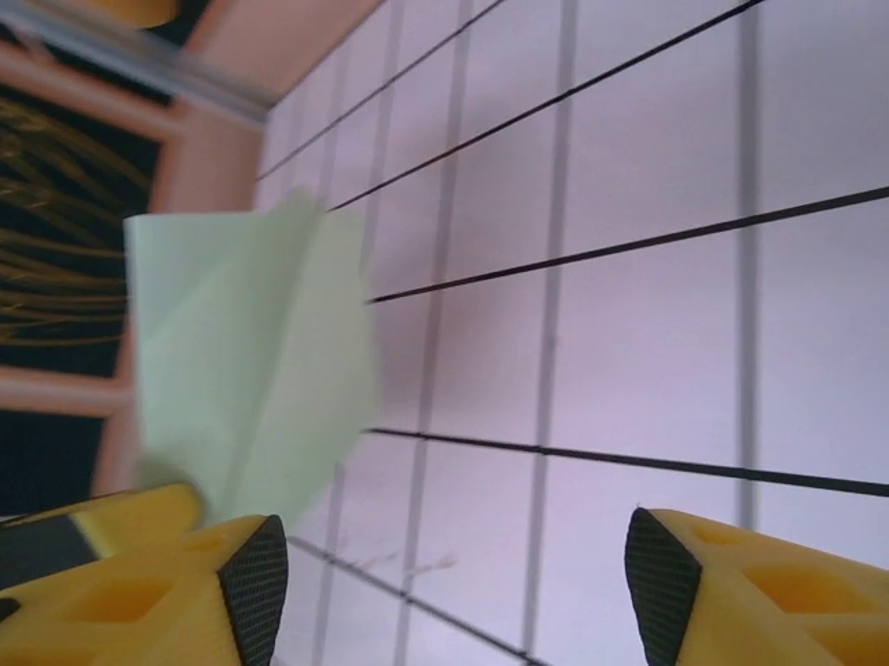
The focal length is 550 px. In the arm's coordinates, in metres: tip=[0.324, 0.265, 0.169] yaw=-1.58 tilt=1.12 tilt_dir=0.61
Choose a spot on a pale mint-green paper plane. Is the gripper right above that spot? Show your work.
Pale mint-green paper plane: at (257, 389)
Going straight down, the gripper lands at: (805, 537)
Error right in the image: about -0.129 m
Error up in the image: about 0.057 m
Image right, in the arm's axes = (cos(yaw), sin(yaw)) = (cos(-1.58), sin(-1.58)) = (-0.009, -1.000)
Image up, in the arm's axes = (-sin(yaw), cos(yaw)) = (1.000, -0.009)
Move = error right * image right + error up * image up = -0.129 * (-0.009, -1.000) + 0.057 * (1.000, -0.009) = (0.058, 0.128) m
New position = tip + move = (0.324, 0.265) + (0.058, 0.128) = (0.382, 0.393) m
Distance to move = sqrt(0.058^2 + 0.128^2) = 0.141 m
Lined up (within 0.02 m)? 0.141 >= 0.02, so no
